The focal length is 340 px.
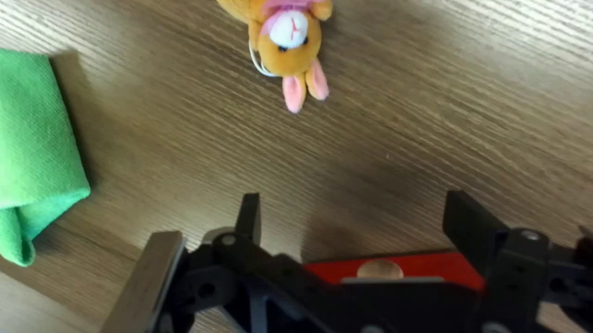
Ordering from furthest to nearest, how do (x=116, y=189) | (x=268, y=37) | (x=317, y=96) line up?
(x=116, y=189)
(x=317, y=96)
(x=268, y=37)

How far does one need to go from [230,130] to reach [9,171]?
0.140 meters

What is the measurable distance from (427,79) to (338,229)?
111mm

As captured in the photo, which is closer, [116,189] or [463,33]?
[463,33]

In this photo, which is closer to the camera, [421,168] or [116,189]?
[421,168]

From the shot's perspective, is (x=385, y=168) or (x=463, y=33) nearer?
(x=463, y=33)

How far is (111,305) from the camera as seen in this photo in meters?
0.297

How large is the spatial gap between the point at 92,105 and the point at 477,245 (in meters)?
0.252

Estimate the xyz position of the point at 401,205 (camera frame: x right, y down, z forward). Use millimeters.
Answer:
(66, 24, 219)

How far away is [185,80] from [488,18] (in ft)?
0.590

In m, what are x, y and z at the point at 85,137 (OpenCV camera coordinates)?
(-0.157, -0.022, 0.250)

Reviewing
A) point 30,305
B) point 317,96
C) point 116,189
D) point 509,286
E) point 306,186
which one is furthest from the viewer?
point 30,305

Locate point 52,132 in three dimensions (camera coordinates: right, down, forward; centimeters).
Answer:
(-16.7, -2.4, 23.1)

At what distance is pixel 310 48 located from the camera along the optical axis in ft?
0.608

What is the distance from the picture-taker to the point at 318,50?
19.0 centimetres

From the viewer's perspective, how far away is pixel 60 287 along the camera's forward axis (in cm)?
30.2

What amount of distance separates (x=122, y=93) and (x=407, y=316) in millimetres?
227

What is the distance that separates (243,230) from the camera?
12.4 cm

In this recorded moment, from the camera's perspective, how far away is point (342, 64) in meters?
0.199

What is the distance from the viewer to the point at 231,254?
0.350 feet

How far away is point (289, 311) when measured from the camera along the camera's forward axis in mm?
81

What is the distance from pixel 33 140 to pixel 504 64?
28.8 cm

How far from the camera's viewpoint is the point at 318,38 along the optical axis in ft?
0.611
